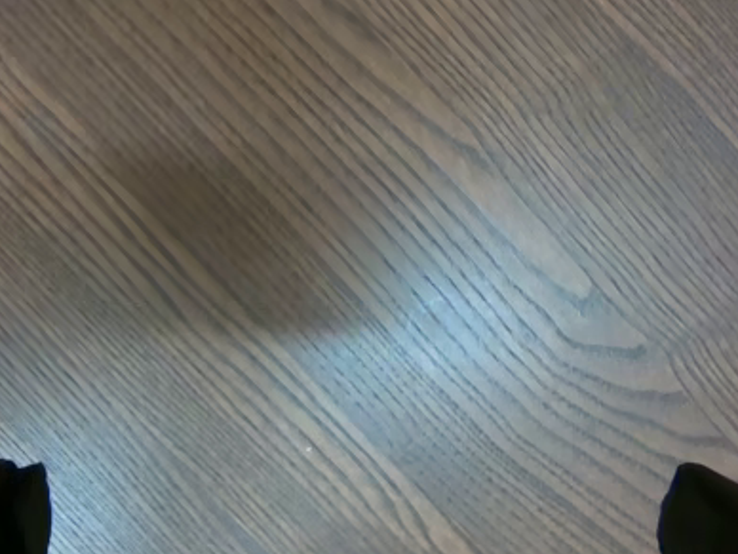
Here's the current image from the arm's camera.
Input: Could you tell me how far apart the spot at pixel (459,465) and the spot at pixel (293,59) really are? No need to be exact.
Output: ~20 centimetres
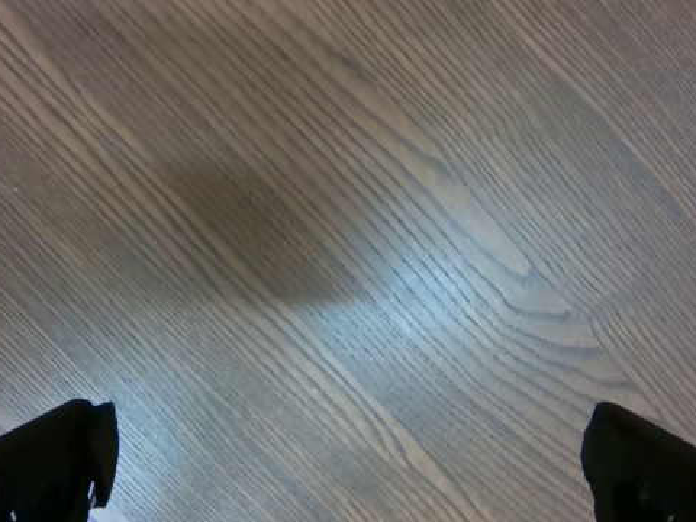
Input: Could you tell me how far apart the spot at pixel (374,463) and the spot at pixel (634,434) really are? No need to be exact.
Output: ~23 centimetres
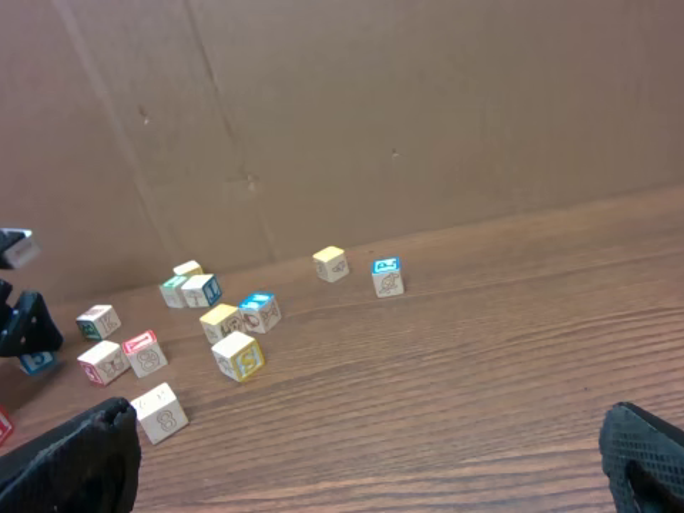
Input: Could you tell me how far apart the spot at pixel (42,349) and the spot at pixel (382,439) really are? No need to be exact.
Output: ~39 centimetres
